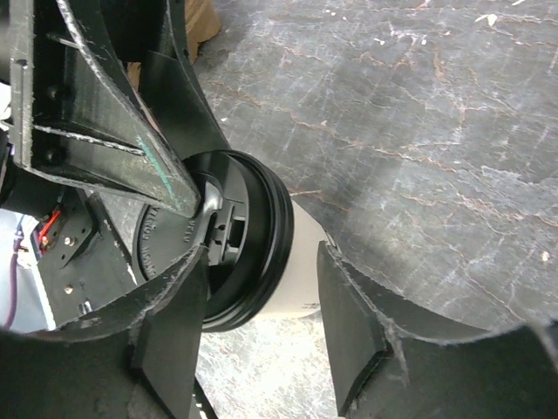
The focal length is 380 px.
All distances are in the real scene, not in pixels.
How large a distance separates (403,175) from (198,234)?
0.15m

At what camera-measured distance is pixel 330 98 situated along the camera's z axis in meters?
0.30

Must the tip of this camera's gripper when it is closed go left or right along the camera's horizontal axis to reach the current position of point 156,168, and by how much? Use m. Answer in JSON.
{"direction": "left", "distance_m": 0.050}

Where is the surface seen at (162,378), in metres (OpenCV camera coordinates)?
(-0.025, 0.036, 0.080)

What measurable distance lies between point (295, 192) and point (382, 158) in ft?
0.23

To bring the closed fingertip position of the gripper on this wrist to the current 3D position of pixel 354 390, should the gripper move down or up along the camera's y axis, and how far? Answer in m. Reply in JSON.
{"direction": "down", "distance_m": 0.024}

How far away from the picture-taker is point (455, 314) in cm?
21.5

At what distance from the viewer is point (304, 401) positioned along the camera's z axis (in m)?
0.24

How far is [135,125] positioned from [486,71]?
21.8 cm

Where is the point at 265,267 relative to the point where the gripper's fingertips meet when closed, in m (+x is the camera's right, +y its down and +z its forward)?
(0.001, 0.007, 0.009)

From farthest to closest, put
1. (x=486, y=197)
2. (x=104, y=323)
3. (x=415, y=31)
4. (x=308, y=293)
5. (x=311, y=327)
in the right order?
1. (x=415, y=31)
2. (x=311, y=327)
3. (x=486, y=197)
4. (x=308, y=293)
5. (x=104, y=323)

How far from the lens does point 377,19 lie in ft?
0.98

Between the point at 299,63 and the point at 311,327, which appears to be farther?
the point at 299,63

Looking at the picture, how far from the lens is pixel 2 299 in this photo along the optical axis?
465mm

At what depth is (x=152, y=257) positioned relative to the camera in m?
0.18

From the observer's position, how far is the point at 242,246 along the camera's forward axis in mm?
155

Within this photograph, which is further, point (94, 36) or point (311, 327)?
point (311, 327)

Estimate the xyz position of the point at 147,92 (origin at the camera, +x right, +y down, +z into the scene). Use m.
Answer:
(-0.078, -0.069, 0.221)

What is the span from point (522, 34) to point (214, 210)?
0.22 metres

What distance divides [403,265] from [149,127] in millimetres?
168

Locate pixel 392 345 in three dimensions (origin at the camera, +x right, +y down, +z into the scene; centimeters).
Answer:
(1.9, 2.2, 6.2)

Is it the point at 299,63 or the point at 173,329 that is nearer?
the point at 173,329

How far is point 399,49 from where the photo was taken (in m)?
0.28

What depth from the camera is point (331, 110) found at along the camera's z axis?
0.971ft

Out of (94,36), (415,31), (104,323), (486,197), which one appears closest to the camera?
(104,323)

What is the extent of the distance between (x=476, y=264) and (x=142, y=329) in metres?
0.20

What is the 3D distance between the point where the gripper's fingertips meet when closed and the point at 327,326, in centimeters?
4.0
